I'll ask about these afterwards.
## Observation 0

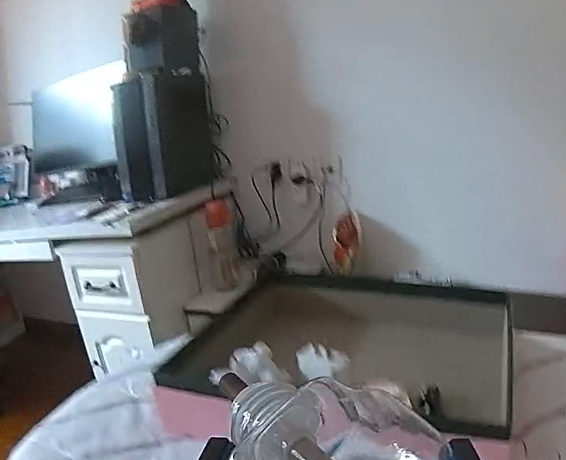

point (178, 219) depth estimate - 1.32 metres
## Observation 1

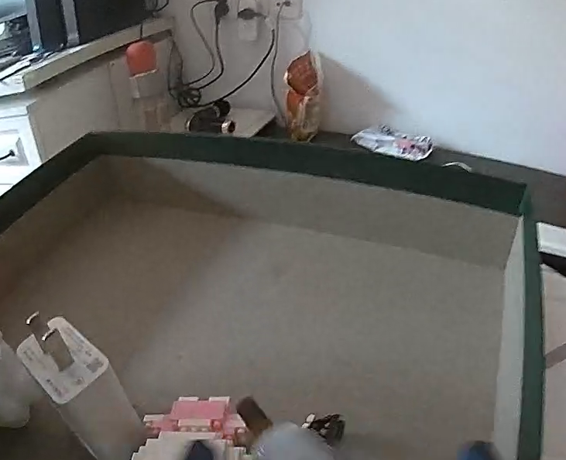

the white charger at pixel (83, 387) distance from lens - 0.14 metres
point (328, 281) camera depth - 0.24 metres
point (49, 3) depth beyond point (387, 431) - 0.77 metres
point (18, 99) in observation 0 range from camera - 1.95 metres
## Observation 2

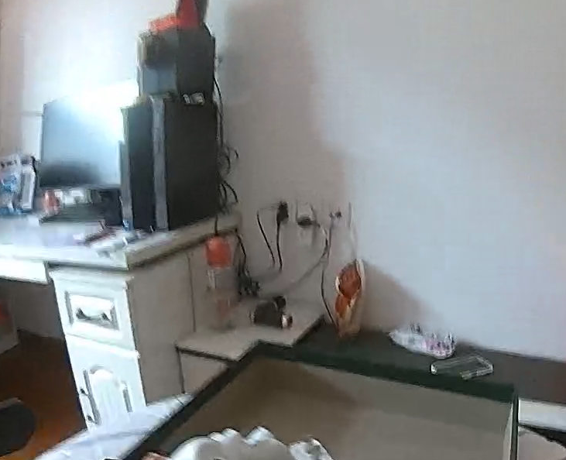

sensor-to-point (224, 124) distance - 1.53 metres
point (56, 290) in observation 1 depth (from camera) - 0.25 metres
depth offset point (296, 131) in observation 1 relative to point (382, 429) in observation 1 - 1.01 metres
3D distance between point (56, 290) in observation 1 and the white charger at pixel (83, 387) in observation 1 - 0.13 metres
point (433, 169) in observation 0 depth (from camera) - 1.34 metres
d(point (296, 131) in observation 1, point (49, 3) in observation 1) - 0.70 metres
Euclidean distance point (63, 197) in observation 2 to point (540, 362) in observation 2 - 1.87 metres
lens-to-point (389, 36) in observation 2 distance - 1.28 metres
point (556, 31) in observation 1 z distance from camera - 0.89 metres
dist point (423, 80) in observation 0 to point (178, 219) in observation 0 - 0.79 metres
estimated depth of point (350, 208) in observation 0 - 1.47 metres
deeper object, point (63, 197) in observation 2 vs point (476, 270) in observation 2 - Point (63, 197) in observation 2
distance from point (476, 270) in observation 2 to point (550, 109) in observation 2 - 0.51 metres
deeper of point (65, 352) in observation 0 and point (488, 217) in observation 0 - Point (65, 352) in observation 0
